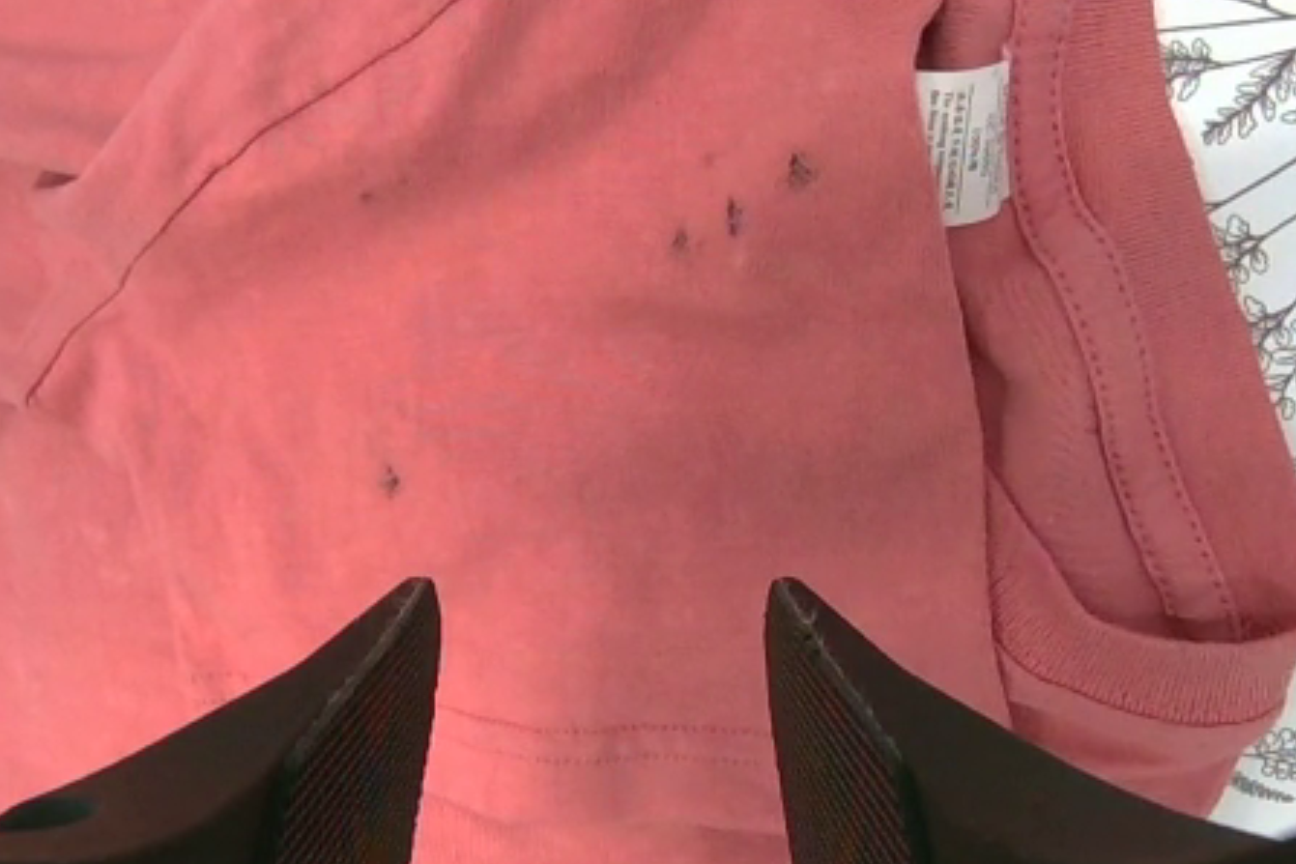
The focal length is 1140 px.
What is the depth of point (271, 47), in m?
0.205
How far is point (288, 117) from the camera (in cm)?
20.8
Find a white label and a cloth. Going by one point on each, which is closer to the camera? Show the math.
White label: pixel (966, 102), depth: about 17.2 cm
Cloth: pixel (239, 213), depth: about 21.8 cm
Comparison: 17.2 < 21.8
Closer to the camera: white label
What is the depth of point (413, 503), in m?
0.235
